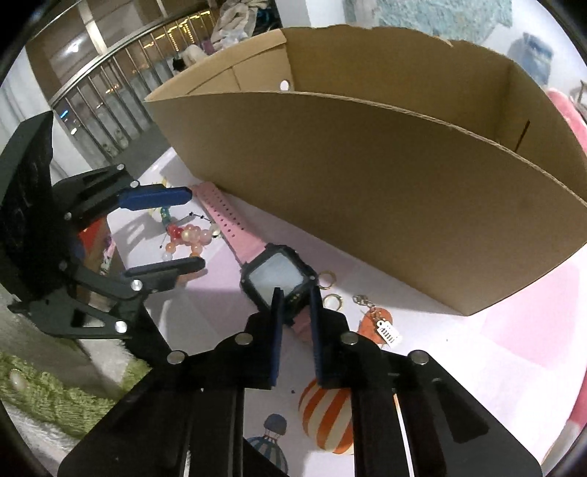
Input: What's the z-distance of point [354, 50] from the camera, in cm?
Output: about 18.8 centimetres
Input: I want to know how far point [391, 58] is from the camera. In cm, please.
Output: about 17.3 centimetres
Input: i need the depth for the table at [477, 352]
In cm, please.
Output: about 10.9 centimetres
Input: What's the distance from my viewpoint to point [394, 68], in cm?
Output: about 18.3 centimetres
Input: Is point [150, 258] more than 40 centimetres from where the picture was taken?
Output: no
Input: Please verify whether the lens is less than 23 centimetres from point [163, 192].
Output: yes
